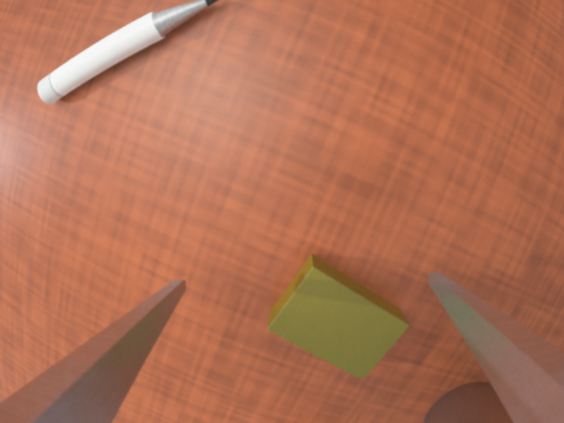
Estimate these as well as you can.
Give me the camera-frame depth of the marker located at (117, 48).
143mm.
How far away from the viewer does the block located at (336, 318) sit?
155mm.
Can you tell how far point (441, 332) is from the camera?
176mm.
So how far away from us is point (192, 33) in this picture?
153mm.
